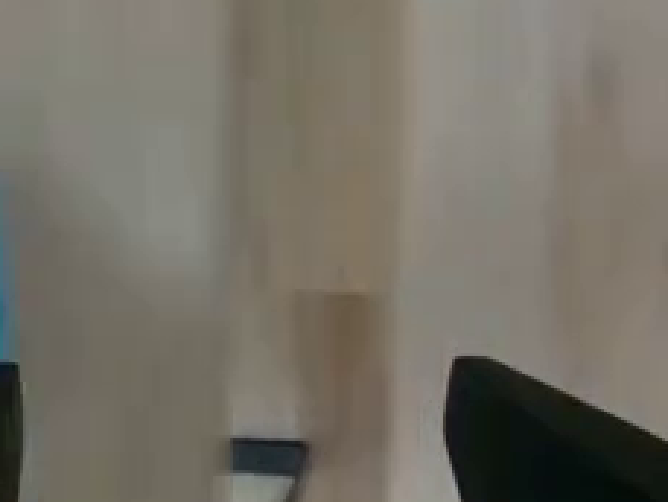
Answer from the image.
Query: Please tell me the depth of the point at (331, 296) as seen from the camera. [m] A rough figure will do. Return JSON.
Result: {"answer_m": 0.29}
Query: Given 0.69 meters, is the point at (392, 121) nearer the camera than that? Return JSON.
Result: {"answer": true}
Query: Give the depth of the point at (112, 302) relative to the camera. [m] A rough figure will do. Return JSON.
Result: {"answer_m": 0.15}
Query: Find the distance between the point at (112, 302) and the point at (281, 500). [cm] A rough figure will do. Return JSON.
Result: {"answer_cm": 16}
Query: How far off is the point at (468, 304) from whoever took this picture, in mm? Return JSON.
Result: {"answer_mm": 293}
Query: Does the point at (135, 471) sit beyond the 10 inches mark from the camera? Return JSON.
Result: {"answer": false}
